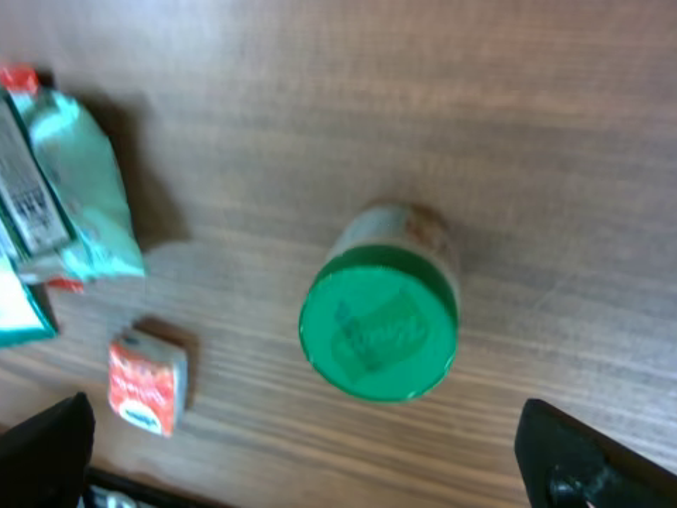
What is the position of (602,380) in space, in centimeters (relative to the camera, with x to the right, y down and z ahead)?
(14.7, 7.0, 26.5)

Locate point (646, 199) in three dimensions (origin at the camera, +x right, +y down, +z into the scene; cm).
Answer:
(14.4, -2.6, 22.4)

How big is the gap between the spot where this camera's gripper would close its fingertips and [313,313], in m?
0.098

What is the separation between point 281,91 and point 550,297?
0.181 m

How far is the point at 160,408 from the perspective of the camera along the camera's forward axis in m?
0.327

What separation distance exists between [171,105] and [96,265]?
0.108 m

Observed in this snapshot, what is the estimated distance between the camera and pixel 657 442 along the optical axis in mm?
273

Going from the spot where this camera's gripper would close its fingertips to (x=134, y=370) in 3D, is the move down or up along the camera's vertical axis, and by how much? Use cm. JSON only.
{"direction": "down", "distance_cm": 4.8}

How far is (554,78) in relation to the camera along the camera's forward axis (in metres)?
0.212

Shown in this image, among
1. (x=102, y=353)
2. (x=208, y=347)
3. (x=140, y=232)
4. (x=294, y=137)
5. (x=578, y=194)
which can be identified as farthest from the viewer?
(x=102, y=353)

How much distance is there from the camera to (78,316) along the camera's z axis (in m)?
0.346

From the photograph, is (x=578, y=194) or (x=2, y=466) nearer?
(x=2, y=466)

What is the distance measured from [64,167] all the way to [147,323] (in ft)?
0.432

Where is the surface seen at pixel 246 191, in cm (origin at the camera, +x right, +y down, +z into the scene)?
(-5.5, -3.7, 26.9)

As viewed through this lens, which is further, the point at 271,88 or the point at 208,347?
the point at 208,347

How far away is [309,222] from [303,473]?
209mm

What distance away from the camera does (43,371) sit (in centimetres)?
38.5

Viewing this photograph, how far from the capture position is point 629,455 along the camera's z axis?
7.2 cm

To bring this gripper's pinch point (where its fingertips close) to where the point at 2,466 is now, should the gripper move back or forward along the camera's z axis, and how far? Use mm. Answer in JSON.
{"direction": "back", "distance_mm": 31}

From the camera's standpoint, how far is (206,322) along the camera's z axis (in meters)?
0.316

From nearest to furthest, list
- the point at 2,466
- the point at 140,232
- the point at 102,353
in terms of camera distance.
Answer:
the point at 2,466 → the point at 140,232 → the point at 102,353

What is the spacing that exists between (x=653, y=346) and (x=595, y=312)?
0.035 m

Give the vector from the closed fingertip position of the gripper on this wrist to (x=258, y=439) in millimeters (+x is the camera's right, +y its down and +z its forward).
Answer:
(-55, 109, 257)

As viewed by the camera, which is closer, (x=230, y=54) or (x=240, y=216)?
(x=230, y=54)

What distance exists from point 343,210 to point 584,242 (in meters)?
0.124

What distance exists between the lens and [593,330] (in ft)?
0.837

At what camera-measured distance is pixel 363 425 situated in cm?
32.0
